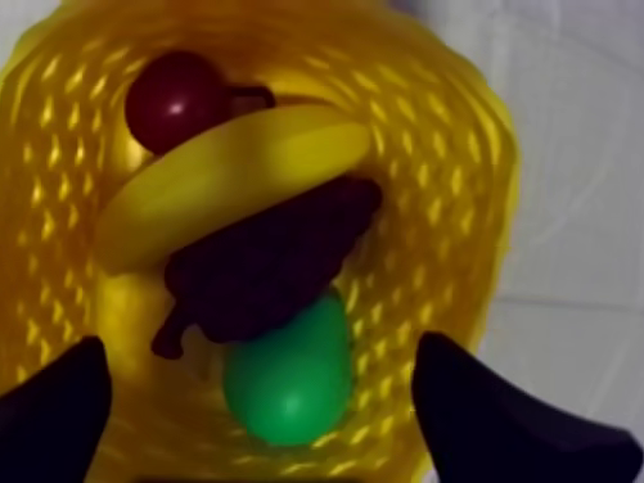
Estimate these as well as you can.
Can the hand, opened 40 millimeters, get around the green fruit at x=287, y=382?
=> No
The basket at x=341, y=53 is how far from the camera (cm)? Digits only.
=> 18.8
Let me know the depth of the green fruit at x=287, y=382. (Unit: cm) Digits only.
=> 22.0
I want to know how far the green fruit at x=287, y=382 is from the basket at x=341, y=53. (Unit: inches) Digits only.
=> 5.6
